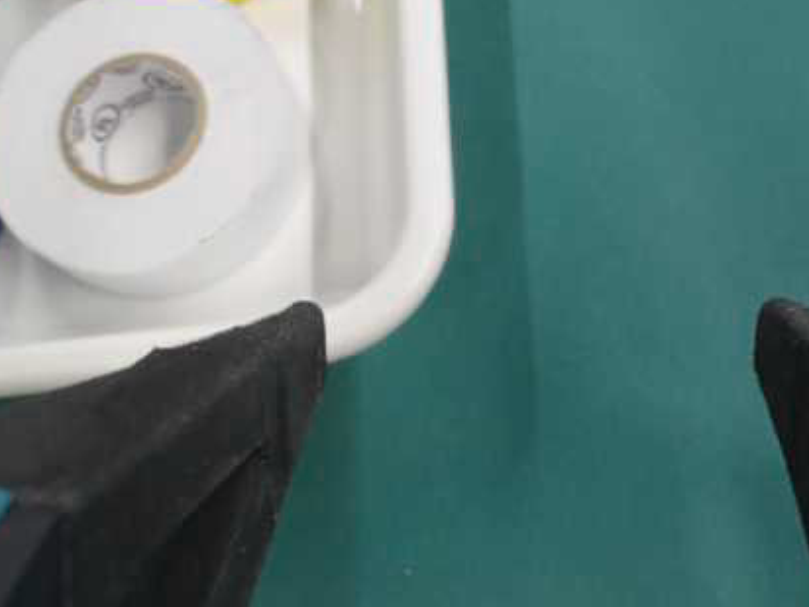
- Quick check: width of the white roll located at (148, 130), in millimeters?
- 73 millimeters.
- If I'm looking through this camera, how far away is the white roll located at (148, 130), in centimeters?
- 31.5 centimeters.
